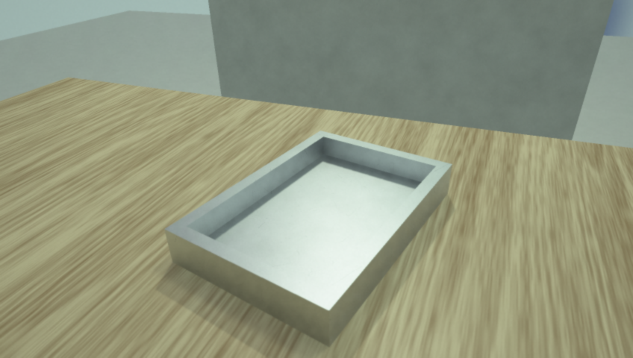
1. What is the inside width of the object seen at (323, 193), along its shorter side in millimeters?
86
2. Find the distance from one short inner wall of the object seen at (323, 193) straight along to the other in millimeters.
131
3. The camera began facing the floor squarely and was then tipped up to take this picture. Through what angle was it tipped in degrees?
60
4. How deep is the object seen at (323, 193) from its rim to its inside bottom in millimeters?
14
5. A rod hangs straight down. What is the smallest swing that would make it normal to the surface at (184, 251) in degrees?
90
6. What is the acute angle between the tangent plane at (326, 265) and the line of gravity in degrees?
90
